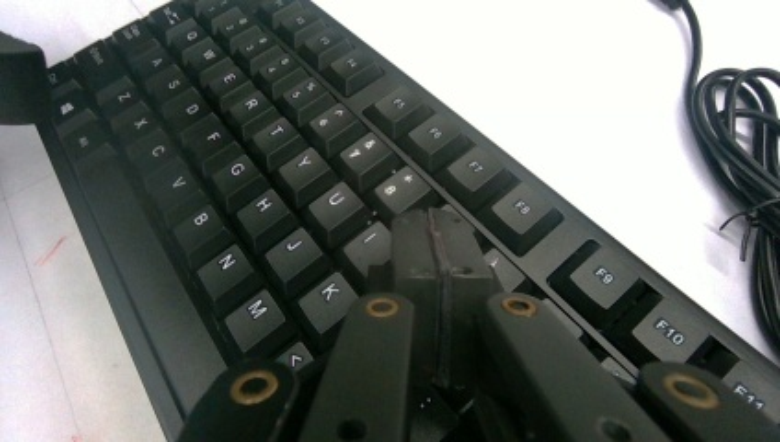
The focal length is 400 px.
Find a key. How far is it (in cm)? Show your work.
Location: (297, 262)
Opposite edges: (272, 280), (317, 247)
Span in pixels = √((317 − 272)² + (280 − 247)²) = 56 px
Physical span ≈ 1.6 cm
Distance from the camera = focal length × physical span ÷ span in pixels = 400 × 1.6 ÷ 56 = 11.4 cm
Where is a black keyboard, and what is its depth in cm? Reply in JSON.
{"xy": [247, 142], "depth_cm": 14.4}
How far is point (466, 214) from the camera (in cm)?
12.1
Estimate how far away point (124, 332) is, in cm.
11.9
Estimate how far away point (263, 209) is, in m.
0.127
